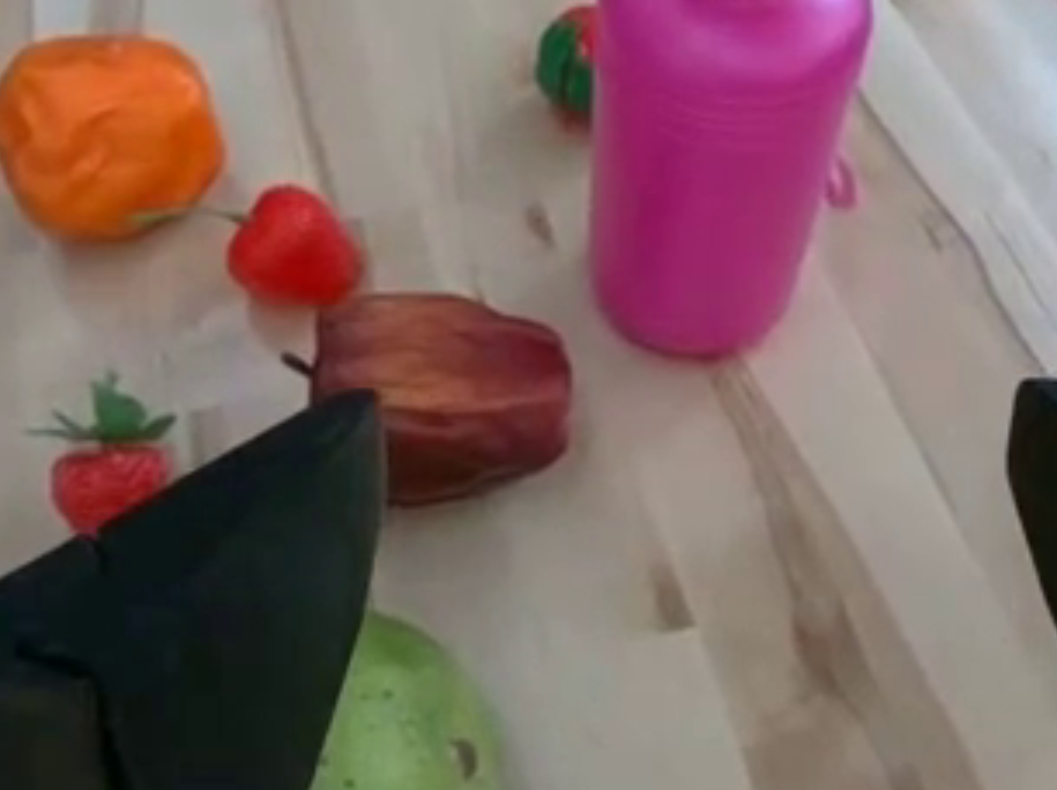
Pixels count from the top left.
How wide must the gripper open to fit around the orange pepper-like fruit at (105, 129)?
A. 3.3cm
B. 27.3cm
C. 13.5cm
D. 6.7cm
D. 6.7cm
